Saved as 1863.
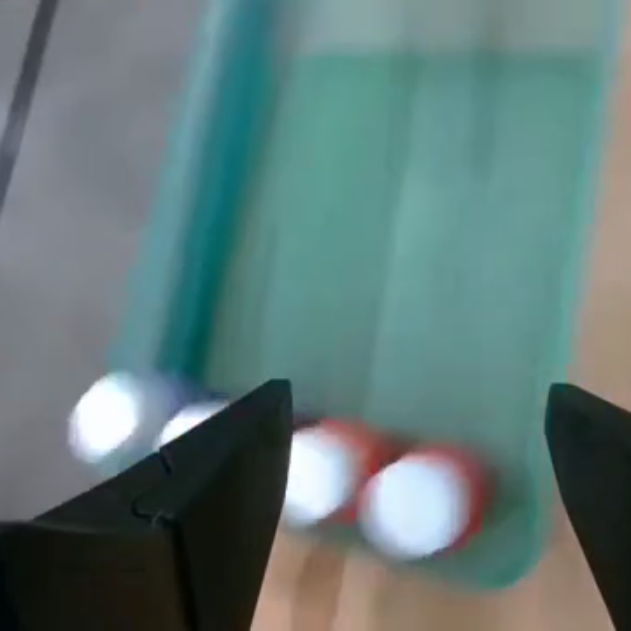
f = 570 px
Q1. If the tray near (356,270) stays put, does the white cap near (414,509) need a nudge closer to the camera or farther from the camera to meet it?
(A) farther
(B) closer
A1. (A)

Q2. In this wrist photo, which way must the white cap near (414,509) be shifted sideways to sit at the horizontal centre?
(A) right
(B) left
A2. (B)

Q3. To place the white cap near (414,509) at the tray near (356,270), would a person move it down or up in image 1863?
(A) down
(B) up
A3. (B)

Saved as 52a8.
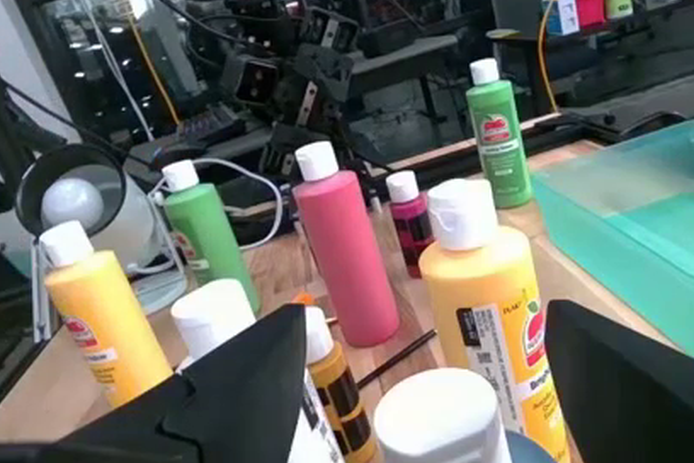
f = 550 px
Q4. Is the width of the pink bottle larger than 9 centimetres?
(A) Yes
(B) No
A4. (B)

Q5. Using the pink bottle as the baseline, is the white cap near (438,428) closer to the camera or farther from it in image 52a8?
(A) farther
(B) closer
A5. (B)

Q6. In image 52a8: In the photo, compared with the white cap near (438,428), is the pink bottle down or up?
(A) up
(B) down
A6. (A)

